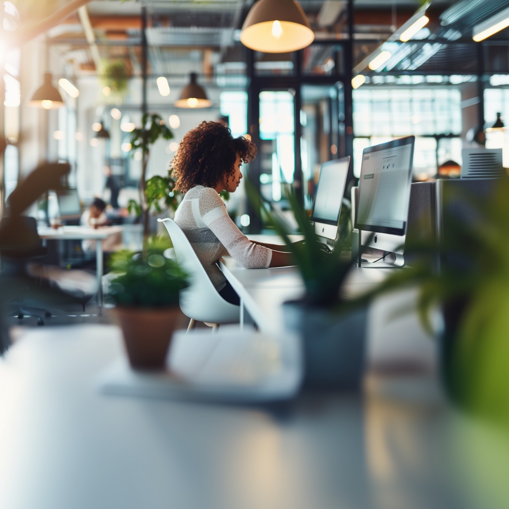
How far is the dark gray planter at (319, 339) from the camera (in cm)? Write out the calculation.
Endpoints: (323, 308), (323, 388)
True size ≈ 8.8 cm
Apparent size = 388 - 308 = 80 px
Focal length ≈ 570 px
Depth = focal length · true size / apparent size = 570 · 8.8 / 80 = 62.7 cm
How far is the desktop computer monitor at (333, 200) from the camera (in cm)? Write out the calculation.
Endpoints: (344, 157), (327, 244)
True size ≈ 41.5 cm
Apparent size = √((344 - 327)² + (244 - 157)²) = 89 px
Depth = focal length · true size / apparent size = 570 · 41.5 / 89 = 265.8 cm
